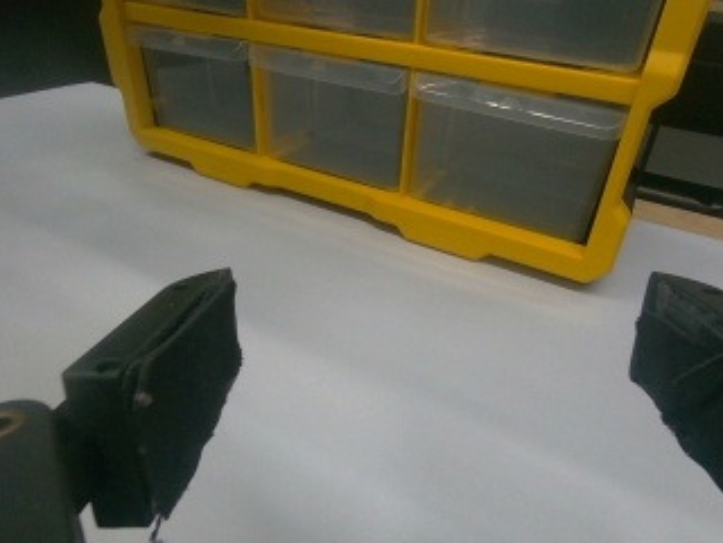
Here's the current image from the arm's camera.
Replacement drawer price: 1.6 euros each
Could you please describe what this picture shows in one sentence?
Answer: A yellow-framed cabinet with clear plastic drawers stands on a white surface, with the two dark jaws of an open gripper in the foreground.
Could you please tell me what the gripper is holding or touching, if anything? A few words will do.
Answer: Nothing; the jaws are empty.
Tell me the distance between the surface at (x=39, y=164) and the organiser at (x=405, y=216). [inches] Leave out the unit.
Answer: 12.2
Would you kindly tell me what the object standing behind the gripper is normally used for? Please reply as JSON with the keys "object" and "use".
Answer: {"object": "drawer organiser", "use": "storing and sorting small items"}
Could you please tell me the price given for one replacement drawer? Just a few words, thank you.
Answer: 1.6 euros
